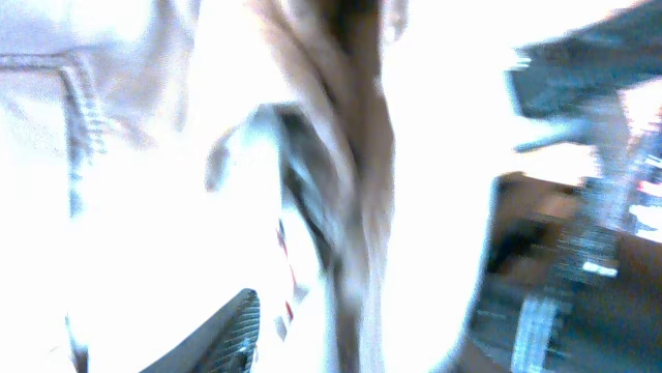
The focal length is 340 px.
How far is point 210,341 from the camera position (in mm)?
63

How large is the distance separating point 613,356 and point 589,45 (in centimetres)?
8.4

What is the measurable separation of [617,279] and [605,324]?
0.048ft

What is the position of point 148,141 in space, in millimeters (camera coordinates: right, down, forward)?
(-82, -21, 150)

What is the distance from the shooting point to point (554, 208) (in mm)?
123

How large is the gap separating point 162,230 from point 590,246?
174mm

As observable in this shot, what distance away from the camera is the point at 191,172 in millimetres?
159

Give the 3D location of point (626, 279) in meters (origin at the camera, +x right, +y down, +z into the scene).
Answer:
(0.087, 0.027, 0.098)

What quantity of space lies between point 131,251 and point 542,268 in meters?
0.172

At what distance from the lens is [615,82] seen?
0.084m

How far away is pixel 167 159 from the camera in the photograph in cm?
15.4

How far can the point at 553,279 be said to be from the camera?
0.334 ft

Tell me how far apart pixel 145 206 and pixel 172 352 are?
116 millimetres

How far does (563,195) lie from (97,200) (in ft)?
0.646

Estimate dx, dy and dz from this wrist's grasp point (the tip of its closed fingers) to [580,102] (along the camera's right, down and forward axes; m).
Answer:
(0.069, -0.057, -0.004)

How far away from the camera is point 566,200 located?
0.128 metres

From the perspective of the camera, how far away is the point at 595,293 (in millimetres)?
98

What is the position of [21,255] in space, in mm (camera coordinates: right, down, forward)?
(-131, 29, 141)

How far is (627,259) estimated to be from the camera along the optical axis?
4.02 inches
